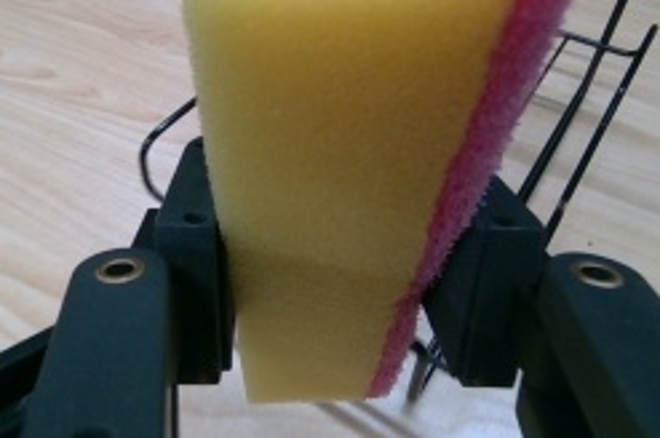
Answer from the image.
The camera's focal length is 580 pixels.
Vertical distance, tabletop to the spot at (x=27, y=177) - 0.00 m
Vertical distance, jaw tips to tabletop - 0.12 m
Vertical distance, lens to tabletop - 0.21 m
